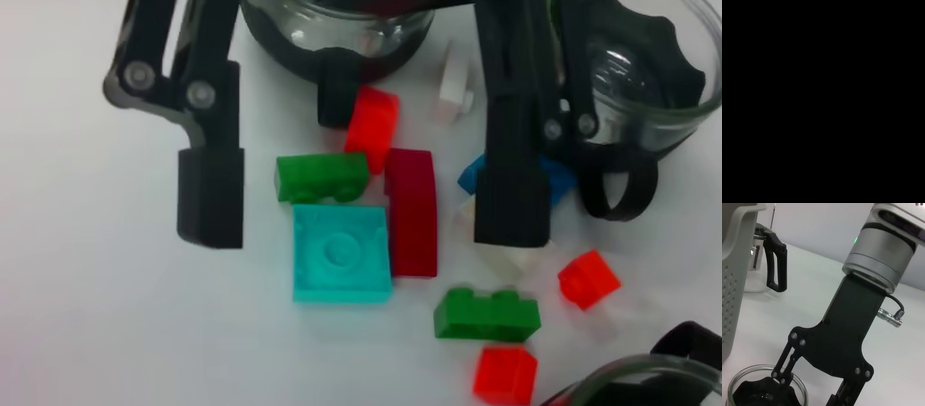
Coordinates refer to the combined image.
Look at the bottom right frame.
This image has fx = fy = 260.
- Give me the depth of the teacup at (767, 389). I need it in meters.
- 0.265 meters, roughly.
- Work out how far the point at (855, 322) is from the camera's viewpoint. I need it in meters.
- I'd say 0.232 meters.
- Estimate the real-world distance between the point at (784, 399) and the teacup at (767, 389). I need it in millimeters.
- About 21 millimeters, straight-line.
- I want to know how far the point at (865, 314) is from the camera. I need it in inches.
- Looks like 9.2 inches.
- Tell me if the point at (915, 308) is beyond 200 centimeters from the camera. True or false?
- False
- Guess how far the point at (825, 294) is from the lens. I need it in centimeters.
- It's roughly 59.4 centimeters from the lens.
